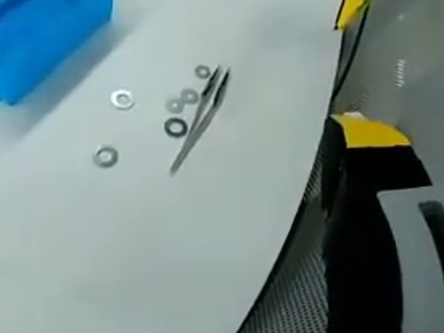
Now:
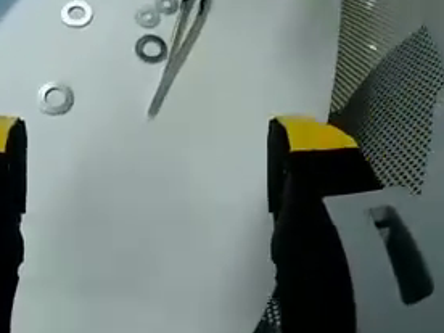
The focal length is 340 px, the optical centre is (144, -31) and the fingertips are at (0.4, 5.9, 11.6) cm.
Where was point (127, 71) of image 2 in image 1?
[158, 142]
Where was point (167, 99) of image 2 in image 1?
[186, 161]
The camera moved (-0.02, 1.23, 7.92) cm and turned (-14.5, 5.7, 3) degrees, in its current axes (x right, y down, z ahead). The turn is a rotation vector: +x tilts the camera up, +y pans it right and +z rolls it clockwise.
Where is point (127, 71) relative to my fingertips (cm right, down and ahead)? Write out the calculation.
In image 1: (158, 142)
Lens distortion: too large to triangulate
Depth by eye ≈ 18.6 cm
Right of the camera ≈ -0.9 cm
Down from the camera ≈ 5.8 cm
From the fingertips = (right, down, depth) − fingertips = (-0.9, 5.8, 18.6) − (0.4, 5.9, 11.6) = (-1.3, -0.1, 7.0) cm
If I closed now, would that point be between the fingertips? no
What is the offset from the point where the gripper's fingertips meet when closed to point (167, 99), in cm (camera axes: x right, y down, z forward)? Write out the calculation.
In image 1: (186, 161)
Lens distortion: too large to triangulate
Depth by eye ≈ 17.7 cm
Right of the camera ≈ 1.3 cm
Down from the camera ≈ 7.1 cm
From the fingertips = (right, down, depth) − fingertips = (1.3, 7.1, 17.7) − (0.4, 5.9, 11.6) = (0.9, 1.2, 6.1) cm
If I closed now, would that point be between the fingertips? no
